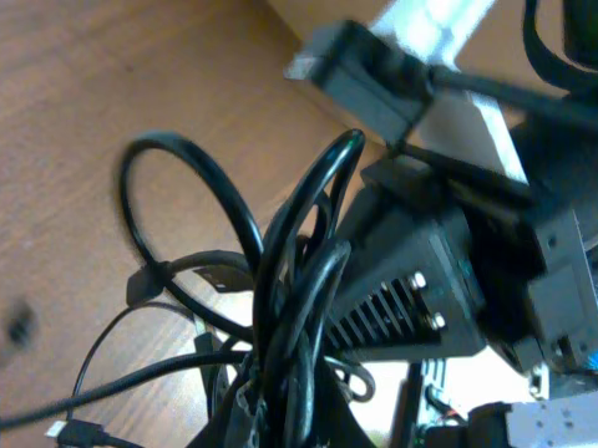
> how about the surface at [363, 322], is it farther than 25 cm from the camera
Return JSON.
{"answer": false}
